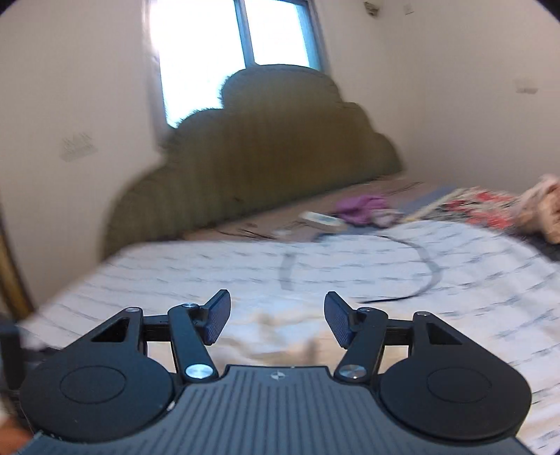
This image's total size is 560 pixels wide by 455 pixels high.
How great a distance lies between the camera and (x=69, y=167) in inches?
33.16

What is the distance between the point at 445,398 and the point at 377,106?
6.602 ft

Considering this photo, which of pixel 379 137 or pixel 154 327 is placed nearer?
pixel 154 327

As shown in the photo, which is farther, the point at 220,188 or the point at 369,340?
the point at 220,188

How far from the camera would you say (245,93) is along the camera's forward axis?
115.5cm

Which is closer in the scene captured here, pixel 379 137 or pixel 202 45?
pixel 202 45

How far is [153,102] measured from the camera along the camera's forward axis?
0.999 metres

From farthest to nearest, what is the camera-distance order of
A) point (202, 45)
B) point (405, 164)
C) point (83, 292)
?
point (405, 164) > point (202, 45) > point (83, 292)

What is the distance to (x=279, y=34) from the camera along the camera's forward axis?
1.270 metres

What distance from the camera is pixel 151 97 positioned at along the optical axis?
0.987m

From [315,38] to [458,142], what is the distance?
4.072ft

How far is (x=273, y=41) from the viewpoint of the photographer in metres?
1.261

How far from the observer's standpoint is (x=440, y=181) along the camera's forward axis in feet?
5.650

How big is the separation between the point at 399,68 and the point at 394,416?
2.319 metres

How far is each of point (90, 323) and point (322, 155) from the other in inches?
54.72

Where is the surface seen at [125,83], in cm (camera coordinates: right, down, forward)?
(-69.2, -69.0, 90.1)

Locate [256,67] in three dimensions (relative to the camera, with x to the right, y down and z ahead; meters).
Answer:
(-0.108, -0.858, 1.149)

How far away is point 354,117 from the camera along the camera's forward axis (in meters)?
1.542

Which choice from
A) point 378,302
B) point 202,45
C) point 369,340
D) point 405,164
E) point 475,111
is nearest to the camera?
point 369,340

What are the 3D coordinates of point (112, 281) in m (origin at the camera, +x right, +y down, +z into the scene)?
(-0.482, 0.140, 0.650)

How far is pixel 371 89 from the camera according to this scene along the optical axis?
5.245 ft

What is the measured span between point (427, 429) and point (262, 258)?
2.108 feet

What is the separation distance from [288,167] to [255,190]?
0.231 metres
